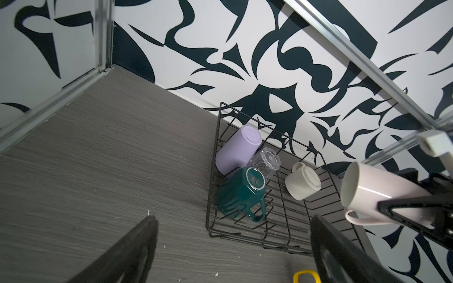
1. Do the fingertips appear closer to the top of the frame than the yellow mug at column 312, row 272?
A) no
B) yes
B
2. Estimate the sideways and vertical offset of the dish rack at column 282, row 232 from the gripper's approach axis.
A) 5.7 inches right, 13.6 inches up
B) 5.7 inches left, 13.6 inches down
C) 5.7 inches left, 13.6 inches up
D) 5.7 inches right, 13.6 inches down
D
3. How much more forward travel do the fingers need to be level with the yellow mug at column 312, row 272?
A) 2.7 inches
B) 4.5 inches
B
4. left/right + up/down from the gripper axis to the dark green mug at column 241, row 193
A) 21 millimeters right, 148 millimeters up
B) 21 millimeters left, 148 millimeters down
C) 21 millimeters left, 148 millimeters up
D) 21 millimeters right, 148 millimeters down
D
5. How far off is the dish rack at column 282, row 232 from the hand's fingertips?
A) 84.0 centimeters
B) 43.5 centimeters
B
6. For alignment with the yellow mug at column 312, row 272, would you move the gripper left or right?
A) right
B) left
A
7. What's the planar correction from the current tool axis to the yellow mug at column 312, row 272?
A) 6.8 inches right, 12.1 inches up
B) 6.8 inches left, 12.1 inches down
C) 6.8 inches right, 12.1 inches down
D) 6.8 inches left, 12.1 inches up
C
